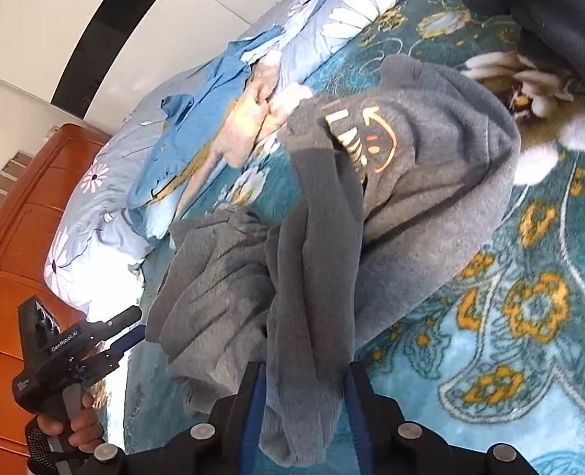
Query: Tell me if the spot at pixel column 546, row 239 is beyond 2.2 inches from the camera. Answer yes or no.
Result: yes
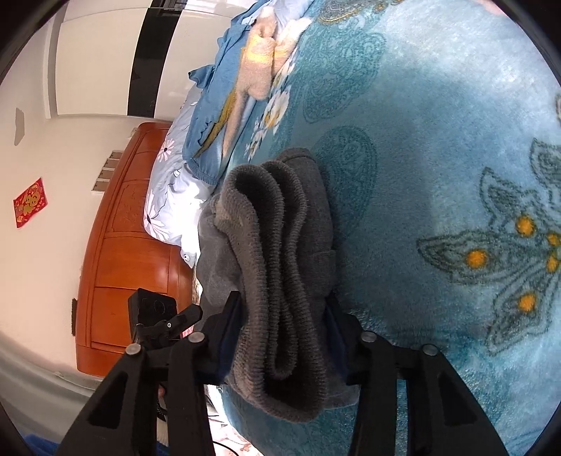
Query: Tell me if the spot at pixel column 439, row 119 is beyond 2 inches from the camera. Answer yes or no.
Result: yes
